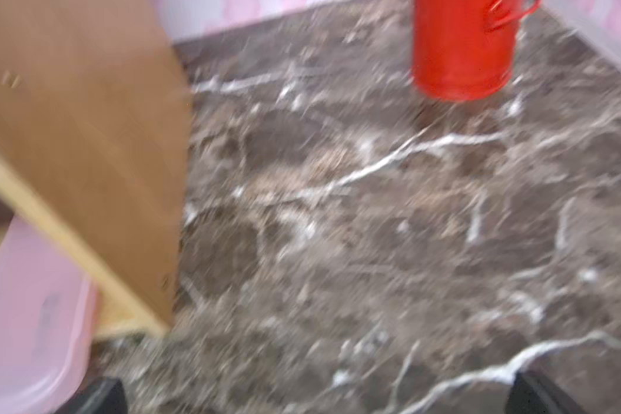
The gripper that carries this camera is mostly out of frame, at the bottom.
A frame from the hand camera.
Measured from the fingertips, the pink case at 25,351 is 223 mm away.
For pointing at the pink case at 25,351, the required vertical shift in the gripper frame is down.
